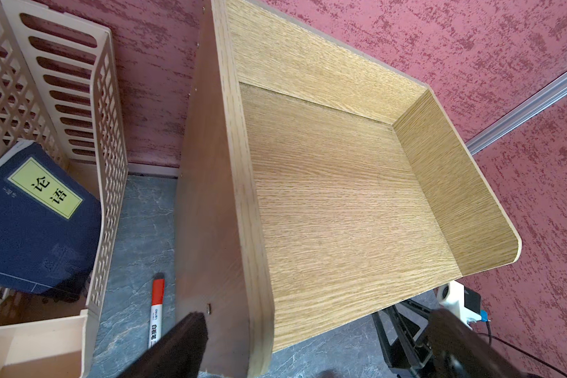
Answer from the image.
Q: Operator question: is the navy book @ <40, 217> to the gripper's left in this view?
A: Yes
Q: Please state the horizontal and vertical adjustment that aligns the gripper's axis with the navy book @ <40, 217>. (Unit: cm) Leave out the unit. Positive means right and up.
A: -34.3, -7.2
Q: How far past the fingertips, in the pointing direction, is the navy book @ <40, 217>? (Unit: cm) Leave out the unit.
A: 18.1
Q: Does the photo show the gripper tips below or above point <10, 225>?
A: Below
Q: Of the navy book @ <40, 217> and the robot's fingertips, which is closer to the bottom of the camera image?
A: The robot's fingertips
